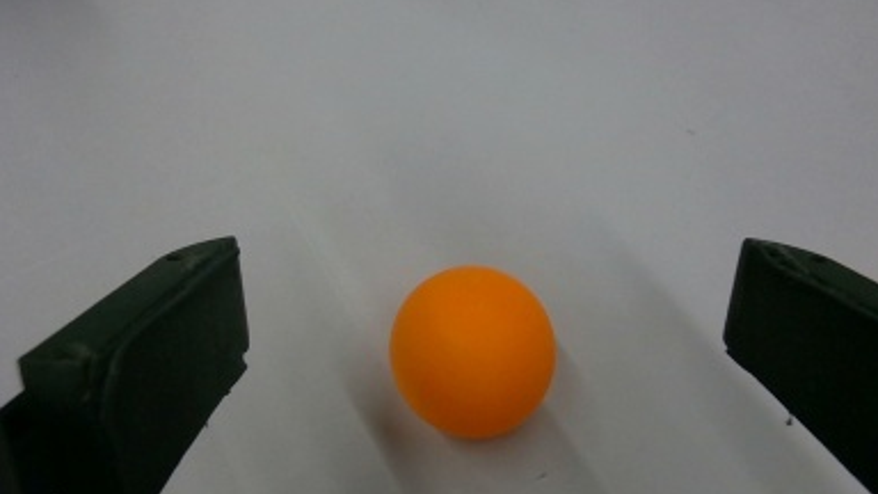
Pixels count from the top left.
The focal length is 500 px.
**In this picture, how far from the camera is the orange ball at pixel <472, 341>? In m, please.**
0.104 meters

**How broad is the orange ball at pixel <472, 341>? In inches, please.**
1.5 inches

